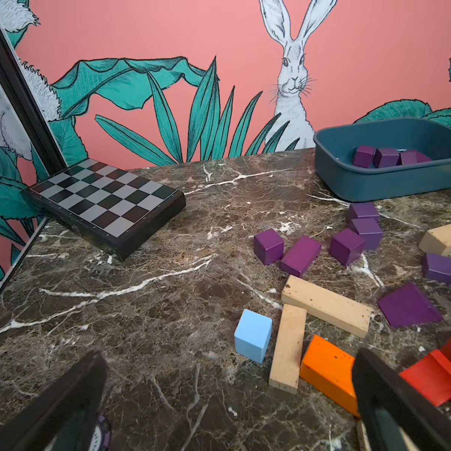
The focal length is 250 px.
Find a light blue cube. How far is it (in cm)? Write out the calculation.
Pixel: (252, 335)
Edge pixels: (236, 329), (268, 342)
Apparent size = sqrt((268 - 236)^2 + (342 - 329)^2) = 35 px
Real size ≈ 3.1 cm
Depth = focal length * real size / apparent size = 250 * 3.1 / 35 = 22.1 cm
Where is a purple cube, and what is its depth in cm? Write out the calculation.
Pixel: (267, 240)
Edge pixels: (254, 253), (282, 239)
Apparent size = sqrt((282 - 254)^2 + (253 - 239)^2) = 31 px
Real size ≈ 4.1 cm
Depth = focal length * real size / apparent size = 250 * 4.1 / 31 = 33.1 cm
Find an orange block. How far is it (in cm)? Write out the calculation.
Pixel: (327, 363)
Edge pixels: (324, 394), (351, 355)
Apparent size = sqrt((351 - 324)^2 + (394 - 355)^2) = 47 px
Real size ≈ 3.9 cm
Depth = focal length * real size / apparent size = 250 * 3.9 / 47 = 20.7 cm
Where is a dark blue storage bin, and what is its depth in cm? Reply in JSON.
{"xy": [357, 183], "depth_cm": 38.9}
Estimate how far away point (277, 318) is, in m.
0.278
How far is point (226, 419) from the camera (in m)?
0.213
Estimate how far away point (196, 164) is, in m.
0.557
